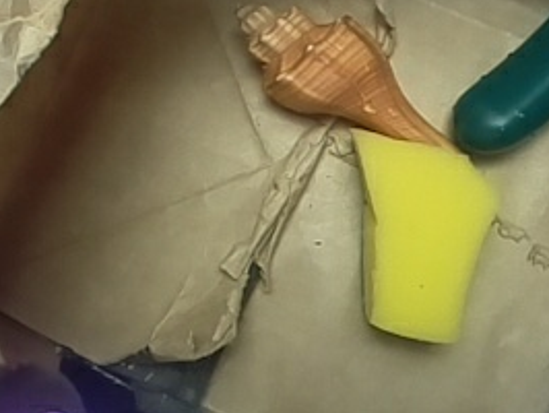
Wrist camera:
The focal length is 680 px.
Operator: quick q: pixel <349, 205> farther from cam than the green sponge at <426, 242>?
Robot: Yes.
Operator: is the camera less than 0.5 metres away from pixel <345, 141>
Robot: Yes.
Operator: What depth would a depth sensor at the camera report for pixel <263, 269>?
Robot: 0.216 metres.
